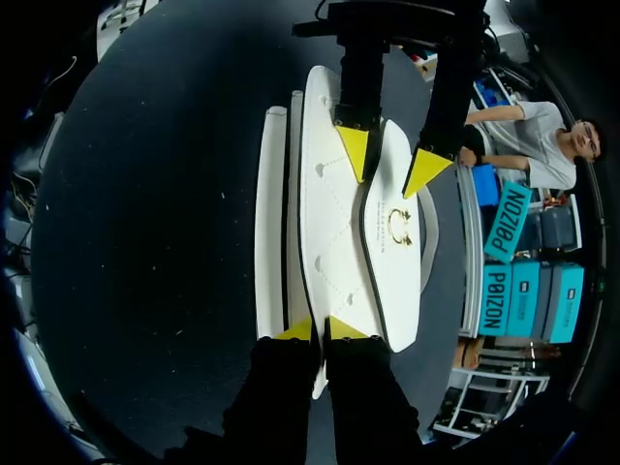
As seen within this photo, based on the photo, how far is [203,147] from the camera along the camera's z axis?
0.108 meters

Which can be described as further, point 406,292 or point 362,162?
point 406,292

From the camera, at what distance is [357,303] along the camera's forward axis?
4.89 inches

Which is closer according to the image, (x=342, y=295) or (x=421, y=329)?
(x=342, y=295)

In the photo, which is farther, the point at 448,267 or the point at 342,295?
the point at 448,267

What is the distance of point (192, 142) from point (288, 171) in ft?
0.231

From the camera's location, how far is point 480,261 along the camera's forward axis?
713mm

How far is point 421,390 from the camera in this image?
27.8cm

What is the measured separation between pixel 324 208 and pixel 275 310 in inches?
2.81

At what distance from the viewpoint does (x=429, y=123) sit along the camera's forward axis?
0.093m

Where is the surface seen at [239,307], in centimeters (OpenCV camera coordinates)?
(-5.1, 4.2, 11.7)

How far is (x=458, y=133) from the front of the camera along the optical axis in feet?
0.288

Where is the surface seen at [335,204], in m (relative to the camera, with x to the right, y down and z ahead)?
(0.008, -0.020, 0.115)

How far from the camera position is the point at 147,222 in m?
0.086

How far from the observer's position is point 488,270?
70.2cm

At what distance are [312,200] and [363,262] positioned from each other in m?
0.055

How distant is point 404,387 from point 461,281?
0.299 metres
